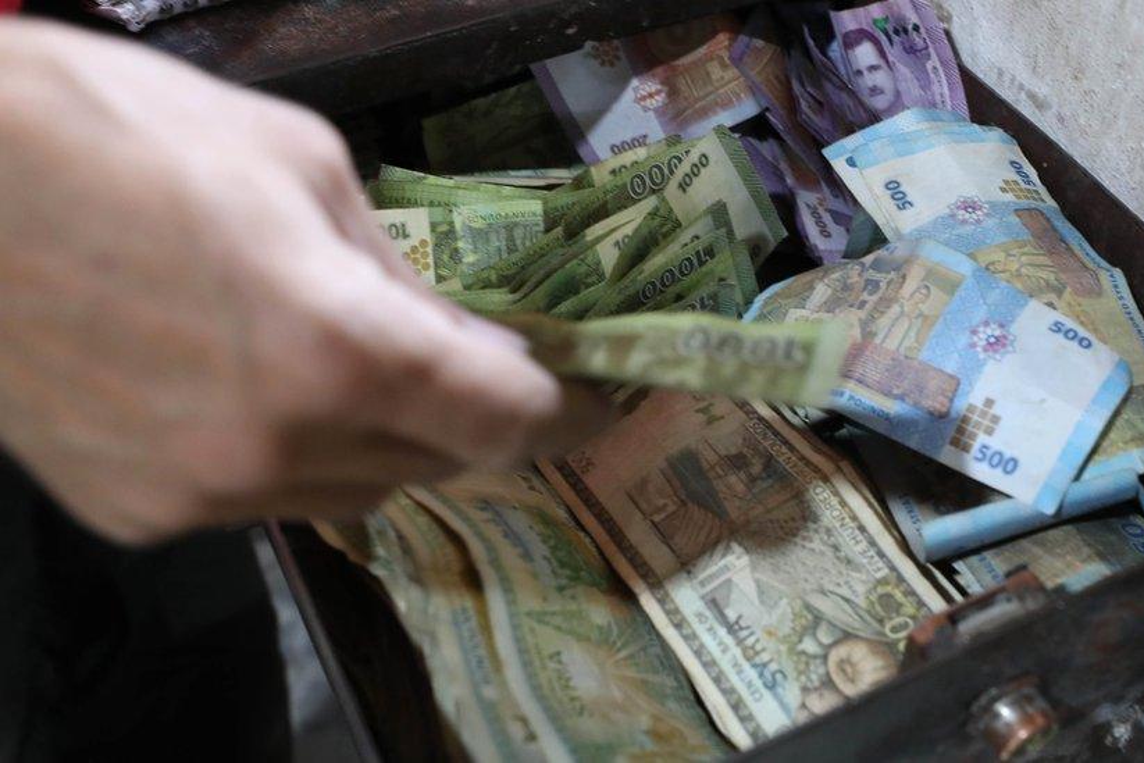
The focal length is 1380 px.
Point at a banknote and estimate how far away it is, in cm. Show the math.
Position in the image: (748, 558)
Edge pixels: (615, 424), (879, 683)
Size in the image = sqrt((879 - 615)**2 + (683 - 424)**2) = 370 px
Physical size ~ 11.2 cm
Depth = focal length * physical size / size in the image = 1380 * 11.2 / 370 = 41.8 cm
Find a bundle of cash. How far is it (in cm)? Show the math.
Position in the image: (527, 626)
Edge pixels: (385, 503), (702, 759)
Size in the image = sqrt((702 - 385)**2 + (759 - 503)**2) = 407 px
Physical size ~ 11.2 cm
Depth = focal length * physical size / size in the image = 1380 * 11.2 / 407 = 38.0 cm
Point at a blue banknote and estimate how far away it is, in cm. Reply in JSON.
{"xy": [1041, 266], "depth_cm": 45.6}
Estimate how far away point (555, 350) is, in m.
0.288
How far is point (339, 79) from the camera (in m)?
0.455
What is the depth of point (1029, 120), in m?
0.497
